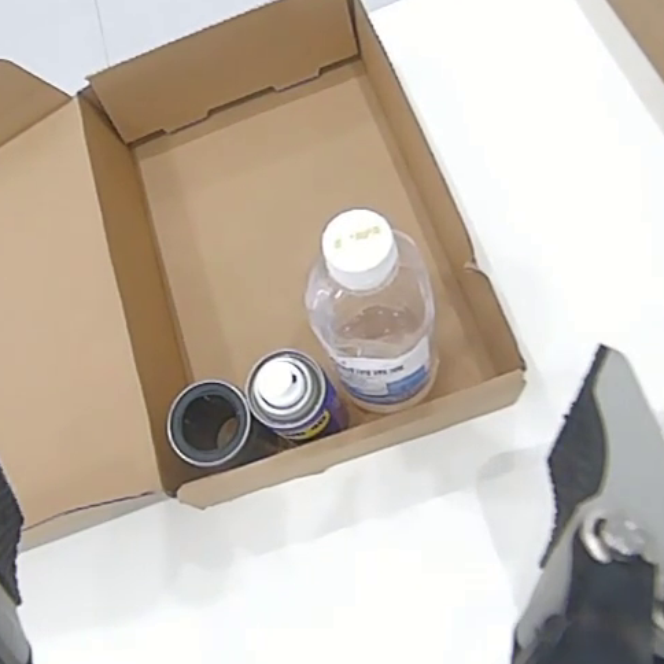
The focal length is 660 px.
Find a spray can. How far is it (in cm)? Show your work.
Position in the image: (294, 398)
Edge pixels: (260, 420), (326, 378)
Apparent span = sqrt((326 - 260)^2 + (420 - 378)^2) = 78 px
Real span ≈ 4.1 cm
Distance = focal length * real span / apparent span = 660 * 4.1 / 78 = 34.7 cm
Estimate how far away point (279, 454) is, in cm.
36.4
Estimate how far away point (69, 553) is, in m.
0.449
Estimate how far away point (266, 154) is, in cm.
51.1
